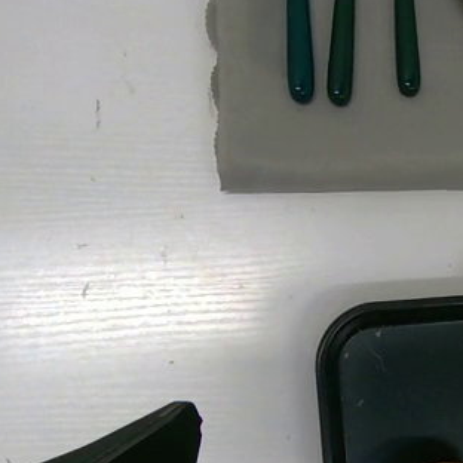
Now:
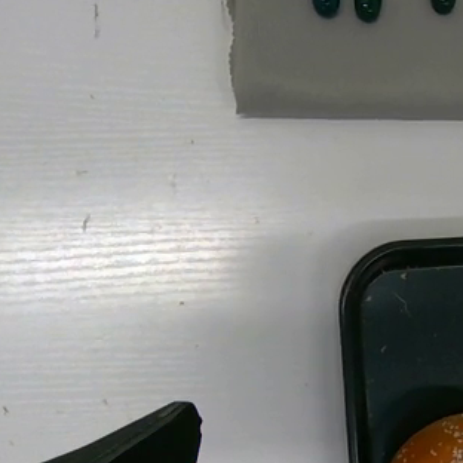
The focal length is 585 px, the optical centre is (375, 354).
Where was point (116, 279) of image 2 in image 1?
[112, 341]
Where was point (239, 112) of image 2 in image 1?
[223, 189]
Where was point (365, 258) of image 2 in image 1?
[341, 318]
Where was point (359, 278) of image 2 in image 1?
[336, 335]
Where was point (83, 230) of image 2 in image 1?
[83, 297]
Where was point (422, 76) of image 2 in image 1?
[391, 152]
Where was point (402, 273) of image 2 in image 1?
[377, 332]
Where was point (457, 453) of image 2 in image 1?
out of view
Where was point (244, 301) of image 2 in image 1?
[229, 360]
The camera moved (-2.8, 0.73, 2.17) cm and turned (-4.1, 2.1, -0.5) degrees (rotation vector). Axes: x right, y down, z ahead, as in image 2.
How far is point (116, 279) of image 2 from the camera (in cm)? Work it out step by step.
In image 1: (112, 341)
Lens distortion: small
With the camera's turn undone = (112, 341) rotated by (4.1, -2.1, 0.5) degrees = (85, 296)
Parallax in x = 85 - 116 = -31 px
Pixels from centre = 85 - 375 = -290 px
Depth = (focal length * move right - pixels from centre * move ahead) / parallax = (585 * (-2.8) - (-290) * 2.17) / (-31) = (-1638 - (-629.3)) / (-31) = -1008.7 / (-31) = 32.5 cm
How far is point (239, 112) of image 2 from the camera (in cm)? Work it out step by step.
In image 1: (223, 189)
Lens distortion: small
With the camera's turn undone = (223, 189) rotated by (4.1, -2.1, 0.5) degrees = (198, 139)
Parallax in x = 198 - 239 = -41 px
Pixels from centre = 198 - 375 = -177 px
Depth = (focal length * move right - pixels from centre * move ahead) / parallax = (585 * (-2.8) - (-177) * 2.17) / (-41) = (-1638 - (-384.09)) / (-41) = -1253.91 / (-41) = 30.6 cm
